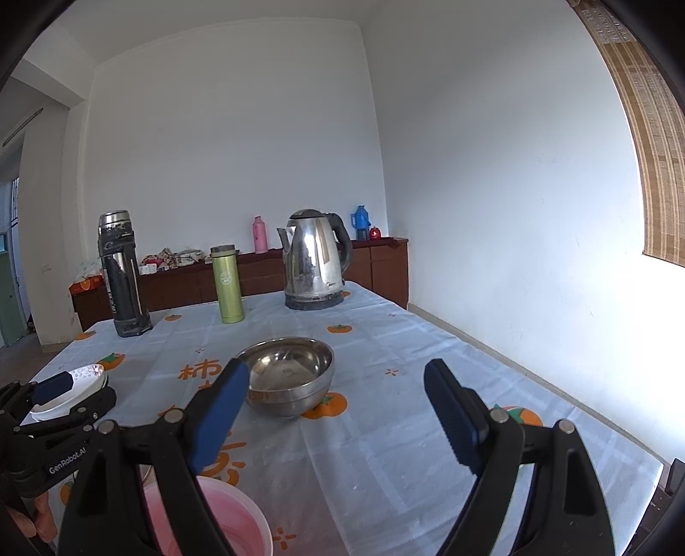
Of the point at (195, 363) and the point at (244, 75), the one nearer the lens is the point at (195, 363).
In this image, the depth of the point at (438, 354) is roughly 0.39 metres.
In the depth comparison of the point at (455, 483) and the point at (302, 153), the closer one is the point at (455, 483).
